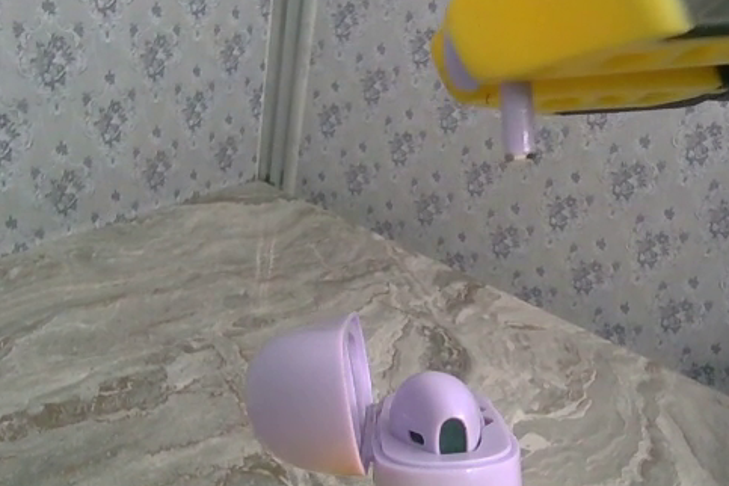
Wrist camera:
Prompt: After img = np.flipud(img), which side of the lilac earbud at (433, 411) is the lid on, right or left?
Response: left

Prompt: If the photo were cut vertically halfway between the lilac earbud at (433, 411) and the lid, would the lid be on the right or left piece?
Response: left

